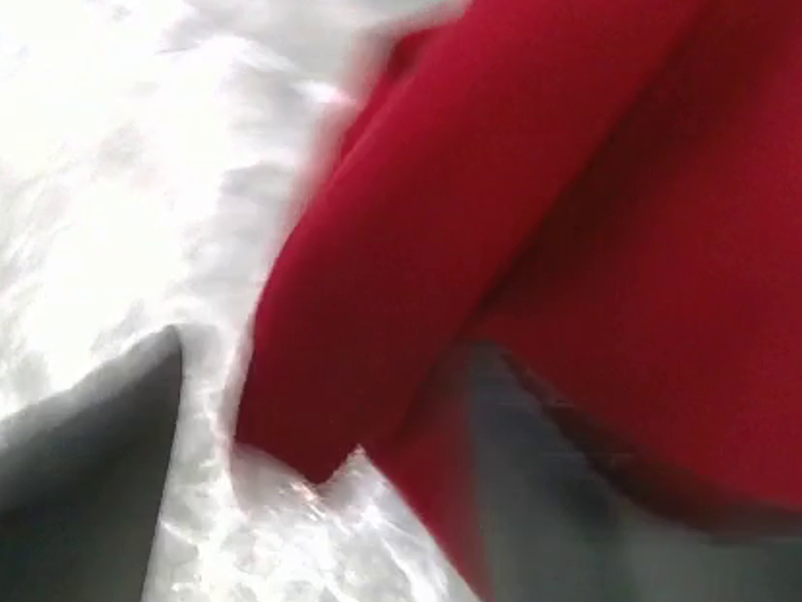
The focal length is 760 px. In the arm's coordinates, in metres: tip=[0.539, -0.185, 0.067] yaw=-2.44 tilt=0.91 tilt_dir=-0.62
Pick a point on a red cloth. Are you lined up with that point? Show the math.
Red cloth: at (673, 171)
Going straight down, the gripper lands at: (386, 330)
Error right in the picture ≈ 0.066 m
Error up in the picture ≈ 0.037 m
Picture right, in the arm's axes = (cos(yaw), sin(yaw)) = (cos(-2.44), sin(-2.44)) = (-0.764, -0.645)
Picture up, in the arm's axes = (-sin(yaw), cos(yaw)) = (0.645, -0.764)
Move = error right * picture right + error up * picture up = 0.066 * (-0.764, -0.645) + 0.037 * (0.645, -0.764) = (-0.027, -0.071) m
Target = tip + move = (0.539, -0.185) + (-0.027, -0.071) = (0.512, -0.256) m
Length of the move = sqrt((-0.027)^2 + (-0.071)^2) = 0.076 m
Lined up (within 0.02 m)? 0.076 >= 0.02, so no
